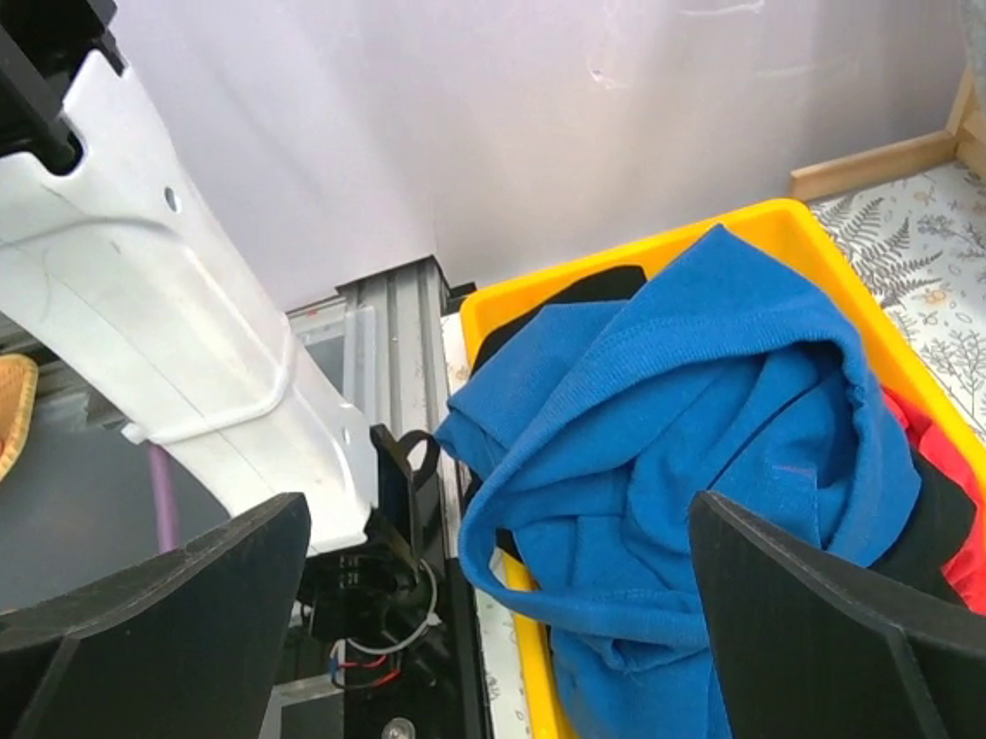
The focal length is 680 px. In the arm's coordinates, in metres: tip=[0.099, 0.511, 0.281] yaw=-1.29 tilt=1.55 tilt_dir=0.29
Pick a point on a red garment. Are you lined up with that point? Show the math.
Red garment: at (969, 553)
Going straight down, the gripper lands at: (613, 731)
Gap right in the picture ~ 0.165 m
Gap up in the picture ~ 0.065 m
Picture right, in the arm's axes = (cos(yaw), sin(yaw)) = (cos(-1.29), sin(-1.29)) = (0.277, -0.961)
Picture up, in the arm's axes = (-sin(yaw), cos(yaw)) = (0.961, 0.277)
Move = gap right * picture right + gap up * picture up = 0.165 * (0.277, -0.961) + 0.065 * (0.961, 0.277) = (0.108, -0.141) m
Goal = tip + move = (0.099, 0.511) + (0.108, -0.141) = (0.207, 0.370) m
Distance to move = sqrt(0.108**2 + (-0.141)**2) = 0.178 m
Lined up (within 0.02 m)? 0.178 >= 0.02, so no
